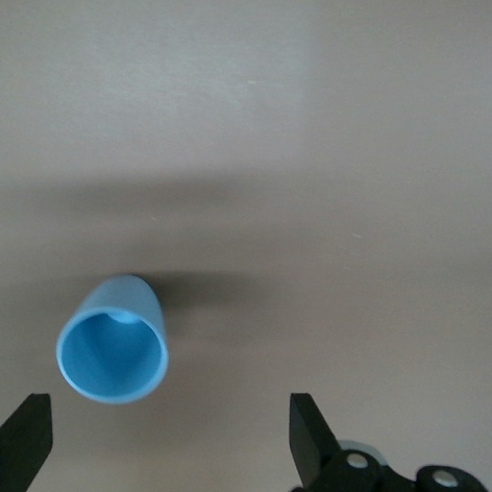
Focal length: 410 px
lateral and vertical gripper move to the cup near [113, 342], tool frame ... Left 6.8 centimeters and down 4.2 centimeters.
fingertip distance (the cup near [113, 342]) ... 22.2 centimeters.
